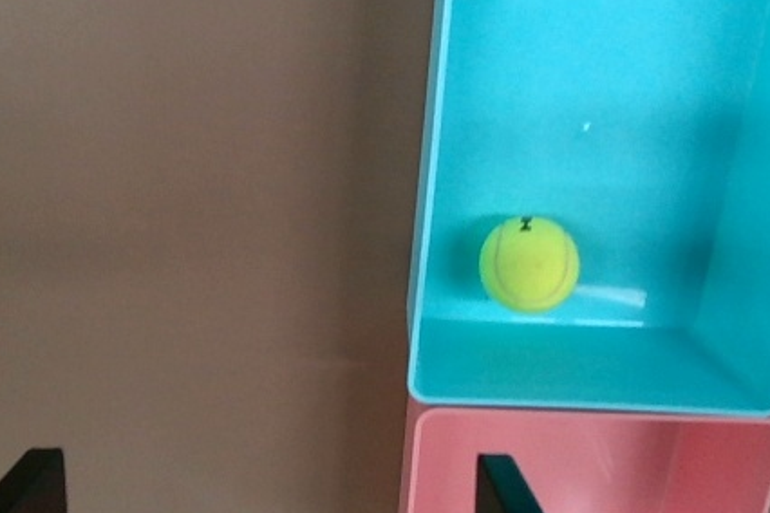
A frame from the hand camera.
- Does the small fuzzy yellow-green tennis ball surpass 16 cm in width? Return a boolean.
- False
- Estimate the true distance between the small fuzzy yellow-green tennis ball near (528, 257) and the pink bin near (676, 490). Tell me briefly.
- I get 27.2 cm.
